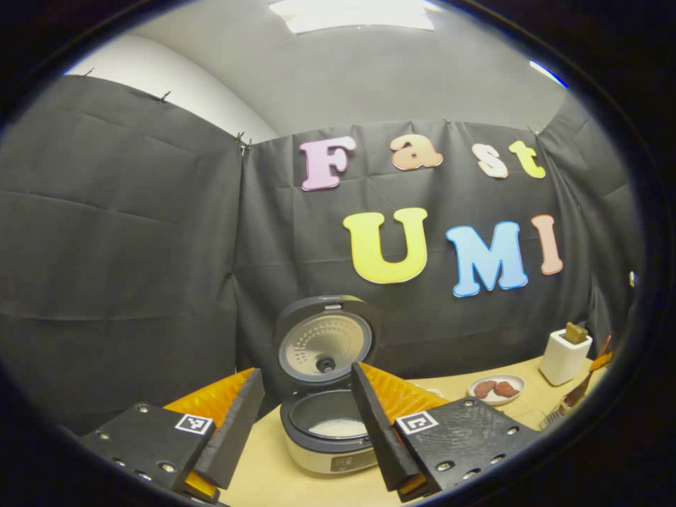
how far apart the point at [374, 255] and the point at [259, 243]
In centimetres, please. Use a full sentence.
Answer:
The segment joining the point at [374, 255] and the point at [259, 243] has a length of 57.3 cm.
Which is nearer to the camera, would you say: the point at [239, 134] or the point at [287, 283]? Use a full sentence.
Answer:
Depth-wise, of the point at [239, 134] and the point at [287, 283], the nearer is the point at [287, 283].
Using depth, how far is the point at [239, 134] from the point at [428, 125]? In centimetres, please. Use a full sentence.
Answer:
The distance from the point at [239, 134] to the point at [428, 125] is 133.9 cm.
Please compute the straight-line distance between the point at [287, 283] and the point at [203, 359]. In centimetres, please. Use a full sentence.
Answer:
The distance separating the point at [287, 283] and the point at [203, 359] is roughly 57.5 cm.
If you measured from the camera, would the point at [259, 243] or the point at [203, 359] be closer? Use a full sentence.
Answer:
Measured from the camera, the closer of the point at [259, 243] and the point at [203, 359] is the point at [203, 359].
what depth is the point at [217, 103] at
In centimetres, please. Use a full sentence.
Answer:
From the lens, the point at [217, 103] is about 215.6 cm away.
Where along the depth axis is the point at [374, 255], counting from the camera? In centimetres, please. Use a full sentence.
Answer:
The depth of the point at [374, 255] is 97.0 cm.
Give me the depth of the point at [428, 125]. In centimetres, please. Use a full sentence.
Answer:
The distance between the lens and the point at [428, 125] is 108.8 cm.
